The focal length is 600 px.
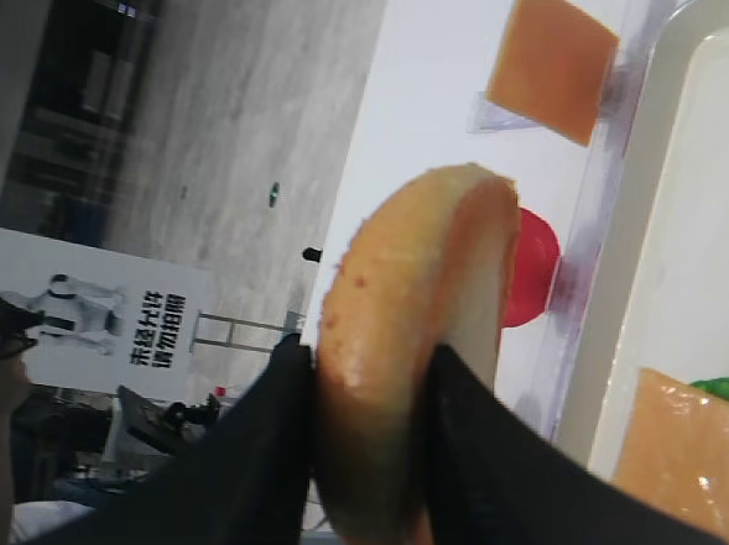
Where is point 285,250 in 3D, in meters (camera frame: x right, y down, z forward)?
(-0.412, -0.116, 3.139)

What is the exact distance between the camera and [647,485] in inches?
10.59

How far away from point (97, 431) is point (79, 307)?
1.237 metres

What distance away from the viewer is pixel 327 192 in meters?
2.824

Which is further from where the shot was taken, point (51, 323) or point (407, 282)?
point (51, 323)

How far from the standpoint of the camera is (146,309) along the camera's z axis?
2.673 m

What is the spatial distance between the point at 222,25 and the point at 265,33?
1264 millimetres

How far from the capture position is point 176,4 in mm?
5856

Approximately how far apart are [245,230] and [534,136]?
3428 millimetres

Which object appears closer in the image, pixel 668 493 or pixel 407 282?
pixel 407 282

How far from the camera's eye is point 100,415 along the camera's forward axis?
149.6 centimetres

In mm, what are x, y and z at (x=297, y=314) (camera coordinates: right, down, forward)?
(-313, 197, 2830)

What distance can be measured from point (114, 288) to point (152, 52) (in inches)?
160.12

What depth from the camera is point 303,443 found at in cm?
10.5

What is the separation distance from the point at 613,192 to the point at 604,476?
168mm

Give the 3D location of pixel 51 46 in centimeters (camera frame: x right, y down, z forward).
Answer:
(-285.0, -206.4, 552.4)

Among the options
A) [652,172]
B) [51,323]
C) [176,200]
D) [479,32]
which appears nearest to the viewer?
[652,172]

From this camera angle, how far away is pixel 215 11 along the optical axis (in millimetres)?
5281

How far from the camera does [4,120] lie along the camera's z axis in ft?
17.640

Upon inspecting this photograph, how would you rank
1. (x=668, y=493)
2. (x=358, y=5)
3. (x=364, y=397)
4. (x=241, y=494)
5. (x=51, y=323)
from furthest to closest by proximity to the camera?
(x=358, y=5) → (x=51, y=323) → (x=668, y=493) → (x=364, y=397) → (x=241, y=494)

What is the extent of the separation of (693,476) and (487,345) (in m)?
0.156

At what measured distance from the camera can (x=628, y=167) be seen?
0.360 metres

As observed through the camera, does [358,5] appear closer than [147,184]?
Yes
